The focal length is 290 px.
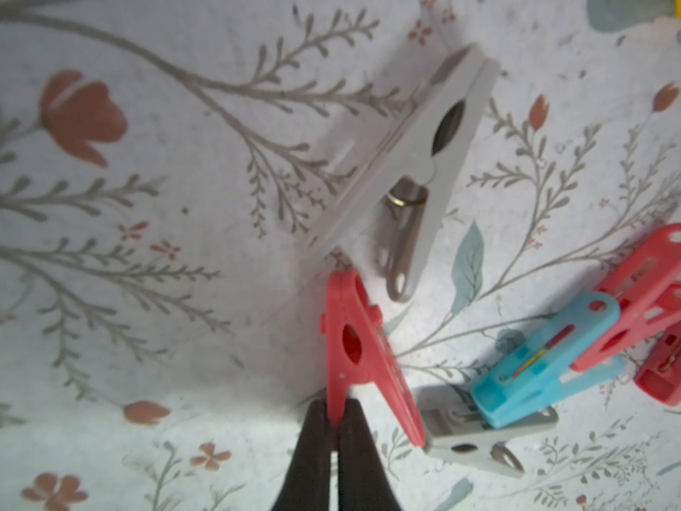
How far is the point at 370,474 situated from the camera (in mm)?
61

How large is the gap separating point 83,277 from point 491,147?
0.365ft

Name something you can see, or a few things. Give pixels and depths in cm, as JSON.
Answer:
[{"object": "red clothespin", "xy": [351, 350], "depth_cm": 8.3}, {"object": "grey clothespin", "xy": [417, 169], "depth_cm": 6.4}]

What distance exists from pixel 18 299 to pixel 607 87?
6.46 inches

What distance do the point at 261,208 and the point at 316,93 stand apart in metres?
0.029

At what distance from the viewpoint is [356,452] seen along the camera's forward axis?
68 mm

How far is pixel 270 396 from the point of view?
0.094m

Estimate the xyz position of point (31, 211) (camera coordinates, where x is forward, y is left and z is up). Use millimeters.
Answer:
(64, 69, 9)

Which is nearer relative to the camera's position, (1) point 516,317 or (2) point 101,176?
(2) point 101,176

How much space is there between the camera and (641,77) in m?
0.081

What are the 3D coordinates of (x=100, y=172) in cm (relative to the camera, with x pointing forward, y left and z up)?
(6.4, 5.4, 1.7)

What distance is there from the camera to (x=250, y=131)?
67 millimetres

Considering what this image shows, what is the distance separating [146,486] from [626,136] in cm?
18.8

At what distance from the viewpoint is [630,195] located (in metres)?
0.095

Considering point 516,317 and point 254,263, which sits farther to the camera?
point 516,317

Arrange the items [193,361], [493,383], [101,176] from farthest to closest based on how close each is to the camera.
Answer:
1. [493,383]
2. [193,361]
3. [101,176]

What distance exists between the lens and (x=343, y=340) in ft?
0.267

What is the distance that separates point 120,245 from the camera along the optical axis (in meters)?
0.070
